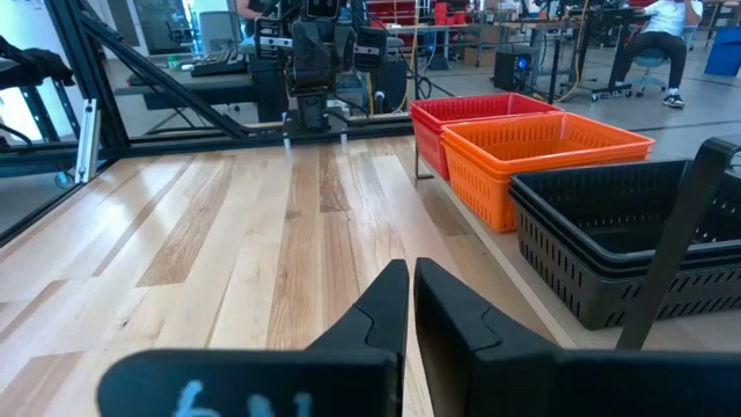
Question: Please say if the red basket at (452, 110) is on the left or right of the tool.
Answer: right

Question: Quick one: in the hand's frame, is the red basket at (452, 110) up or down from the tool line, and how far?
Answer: up 0.5 cm

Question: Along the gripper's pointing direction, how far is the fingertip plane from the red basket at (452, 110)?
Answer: 42.0 cm

